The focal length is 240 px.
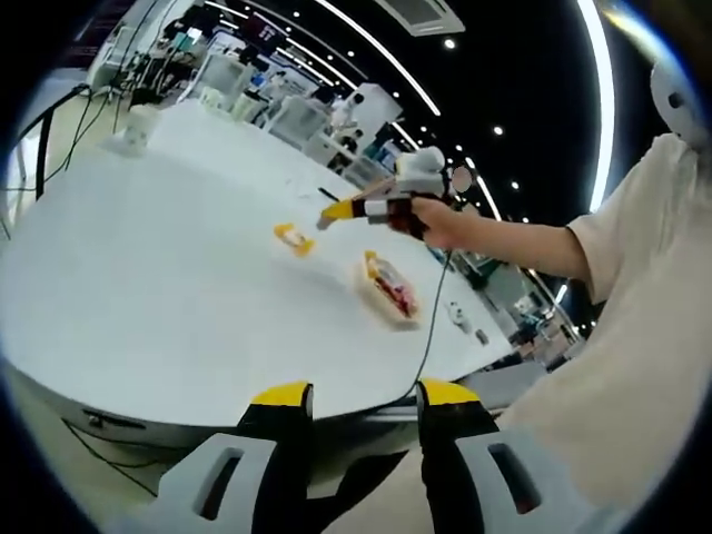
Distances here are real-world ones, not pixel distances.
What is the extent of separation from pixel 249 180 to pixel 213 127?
0.35 m

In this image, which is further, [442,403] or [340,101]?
[340,101]

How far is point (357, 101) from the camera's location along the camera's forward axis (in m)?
3.67

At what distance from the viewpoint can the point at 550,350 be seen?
3.62 metres

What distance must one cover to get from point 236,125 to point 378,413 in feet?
3.46

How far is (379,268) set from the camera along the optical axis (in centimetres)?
60.2

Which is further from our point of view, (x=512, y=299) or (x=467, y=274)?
(x=512, y=299)

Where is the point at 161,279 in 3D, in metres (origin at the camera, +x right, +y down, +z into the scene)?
(-0.217, 0.008, 0.191)

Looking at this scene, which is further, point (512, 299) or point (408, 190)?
point (512, 299)

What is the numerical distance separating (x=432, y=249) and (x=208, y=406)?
5.619 ft

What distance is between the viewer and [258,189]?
1.610 ft

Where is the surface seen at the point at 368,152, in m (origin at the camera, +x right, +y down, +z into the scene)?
(0.148, -2.135, 3.848)

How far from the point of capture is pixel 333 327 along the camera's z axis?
1.167 feet

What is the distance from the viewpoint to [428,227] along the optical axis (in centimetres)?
36.9

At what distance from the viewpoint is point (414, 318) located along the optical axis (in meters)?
0.56

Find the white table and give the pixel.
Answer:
(145, 300)

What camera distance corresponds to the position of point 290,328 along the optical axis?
11.53 inches

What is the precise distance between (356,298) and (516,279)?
5678 millimetres
